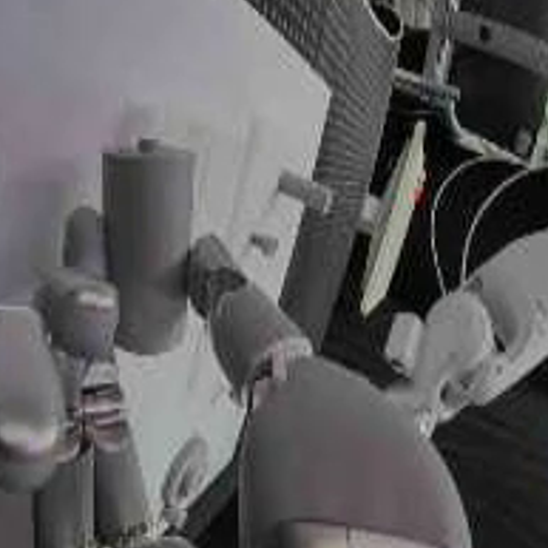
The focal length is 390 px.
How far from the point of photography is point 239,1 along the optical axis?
21.1cm

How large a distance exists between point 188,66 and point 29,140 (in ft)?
0.311

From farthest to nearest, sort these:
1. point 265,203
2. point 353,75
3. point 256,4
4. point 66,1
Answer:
1. point 353,75
2. point 265,203
3. point 256,4
4. point 66,1

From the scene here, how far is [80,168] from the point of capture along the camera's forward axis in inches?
5.49

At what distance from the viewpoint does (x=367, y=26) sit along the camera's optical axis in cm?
48.3

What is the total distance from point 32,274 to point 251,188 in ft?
0.594

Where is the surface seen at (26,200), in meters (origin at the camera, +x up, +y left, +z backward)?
(0.024, 0.088, -0.119)

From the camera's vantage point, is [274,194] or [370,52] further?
[370,52]

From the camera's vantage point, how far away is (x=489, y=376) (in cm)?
41.8

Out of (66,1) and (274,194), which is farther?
(274,194)

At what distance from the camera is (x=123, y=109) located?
15.1 cm

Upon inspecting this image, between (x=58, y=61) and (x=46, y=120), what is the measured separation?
1.8 centimetres

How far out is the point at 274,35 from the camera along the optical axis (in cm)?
26.1

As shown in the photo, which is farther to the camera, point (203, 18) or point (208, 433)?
point (208, 433)

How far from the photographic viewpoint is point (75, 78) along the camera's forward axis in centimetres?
12.4

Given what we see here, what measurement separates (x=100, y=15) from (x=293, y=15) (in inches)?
7.66

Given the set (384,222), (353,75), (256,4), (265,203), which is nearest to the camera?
(256,4)

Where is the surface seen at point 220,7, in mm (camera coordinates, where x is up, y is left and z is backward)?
(118, 23, -195)

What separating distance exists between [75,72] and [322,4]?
10.81 inches

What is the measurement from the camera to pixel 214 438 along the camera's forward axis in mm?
396

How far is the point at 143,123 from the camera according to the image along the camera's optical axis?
6.49 inches

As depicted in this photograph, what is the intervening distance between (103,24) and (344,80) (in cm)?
36.5

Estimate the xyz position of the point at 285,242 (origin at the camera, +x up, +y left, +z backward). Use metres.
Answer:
(0.026, -0.012, -0.399)
